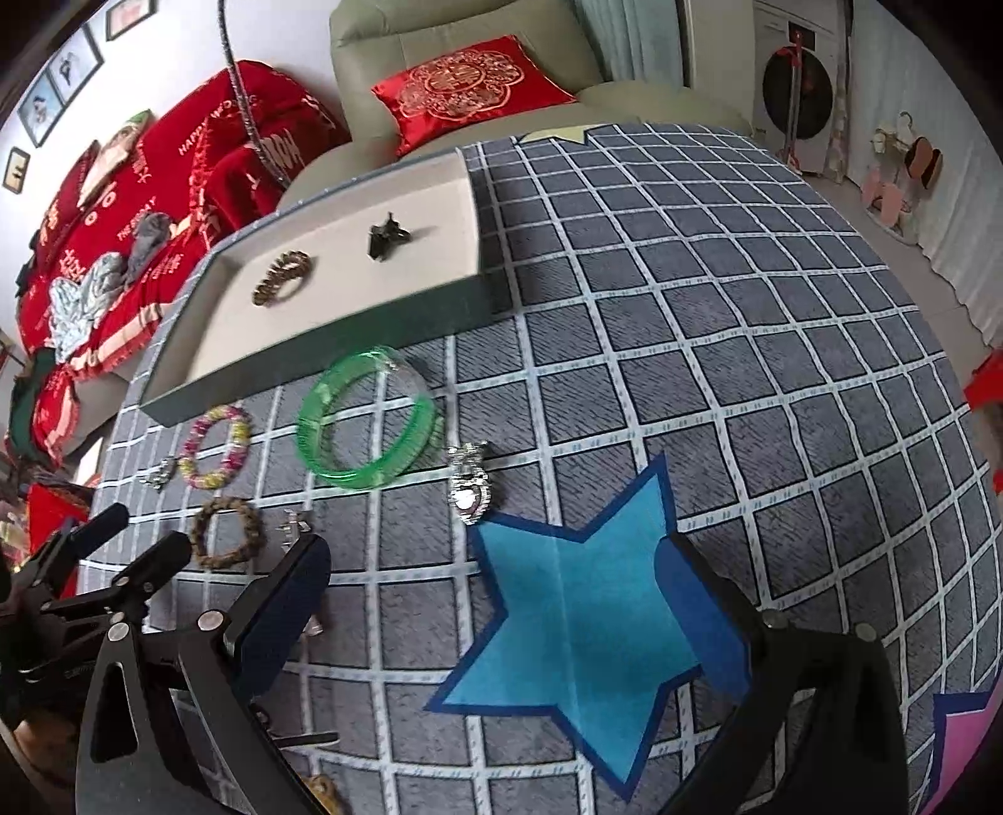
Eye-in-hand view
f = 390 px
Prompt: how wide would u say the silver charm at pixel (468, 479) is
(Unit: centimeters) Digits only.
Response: 1.7

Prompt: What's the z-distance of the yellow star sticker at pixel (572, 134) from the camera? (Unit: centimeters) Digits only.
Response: 32.7

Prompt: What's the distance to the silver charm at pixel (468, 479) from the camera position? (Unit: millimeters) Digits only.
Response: 162

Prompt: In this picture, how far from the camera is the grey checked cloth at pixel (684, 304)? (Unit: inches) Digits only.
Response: 7.2

